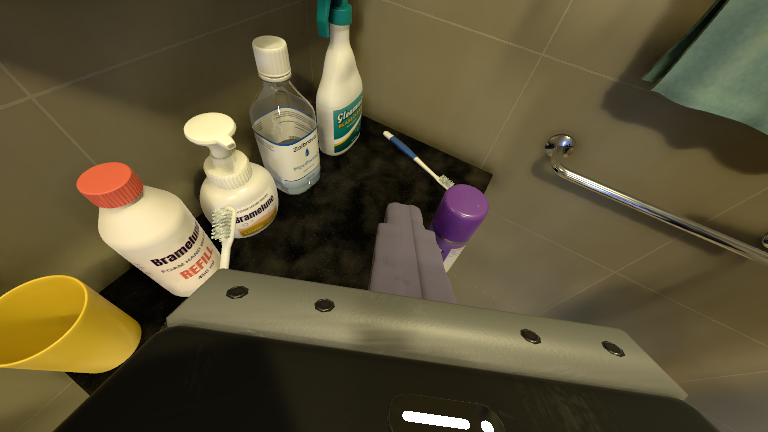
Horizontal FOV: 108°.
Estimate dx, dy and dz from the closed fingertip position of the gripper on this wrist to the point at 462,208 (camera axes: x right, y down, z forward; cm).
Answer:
(6.4, -1.0, 8.4)

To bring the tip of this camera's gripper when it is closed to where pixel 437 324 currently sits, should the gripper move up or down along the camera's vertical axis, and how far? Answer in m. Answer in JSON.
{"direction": "down", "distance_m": 0.023}

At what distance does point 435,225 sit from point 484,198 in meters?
0.057

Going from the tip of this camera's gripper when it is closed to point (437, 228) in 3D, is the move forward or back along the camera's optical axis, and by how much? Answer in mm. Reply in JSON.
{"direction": "forward", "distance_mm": 115}

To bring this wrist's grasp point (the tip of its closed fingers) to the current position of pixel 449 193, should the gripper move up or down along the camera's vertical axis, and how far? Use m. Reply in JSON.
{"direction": "up", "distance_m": 0.026}

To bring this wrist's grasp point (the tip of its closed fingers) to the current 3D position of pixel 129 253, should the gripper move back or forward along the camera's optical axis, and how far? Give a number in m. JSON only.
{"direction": "forward", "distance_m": 0.071}

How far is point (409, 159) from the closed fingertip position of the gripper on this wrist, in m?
0.383

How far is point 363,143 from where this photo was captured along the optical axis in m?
0.561

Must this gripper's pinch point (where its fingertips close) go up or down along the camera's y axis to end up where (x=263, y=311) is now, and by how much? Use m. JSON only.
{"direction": "down", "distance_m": 0.018}

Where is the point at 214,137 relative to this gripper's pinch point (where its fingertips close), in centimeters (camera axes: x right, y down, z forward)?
(-18.1, -8.2, 9.6)

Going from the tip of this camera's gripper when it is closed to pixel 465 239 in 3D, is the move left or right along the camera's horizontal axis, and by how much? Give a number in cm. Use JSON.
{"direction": "right", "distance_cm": 7.4}

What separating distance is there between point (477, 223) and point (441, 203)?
0.131 feet

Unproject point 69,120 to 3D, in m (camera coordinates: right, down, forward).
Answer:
(-0.278, -0.084, 0.248)

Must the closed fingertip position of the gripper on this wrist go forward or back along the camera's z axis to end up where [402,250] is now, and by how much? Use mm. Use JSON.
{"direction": "back", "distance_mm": 65}

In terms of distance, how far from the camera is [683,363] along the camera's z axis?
650mm

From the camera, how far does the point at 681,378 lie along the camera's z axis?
68.6 centimetres

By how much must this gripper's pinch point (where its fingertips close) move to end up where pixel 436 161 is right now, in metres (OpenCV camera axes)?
(0.092, -0.111, 0.369)

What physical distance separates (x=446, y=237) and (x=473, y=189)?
0.186 feet

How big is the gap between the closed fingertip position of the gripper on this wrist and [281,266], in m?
0.262

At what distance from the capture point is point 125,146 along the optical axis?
0.296 meters
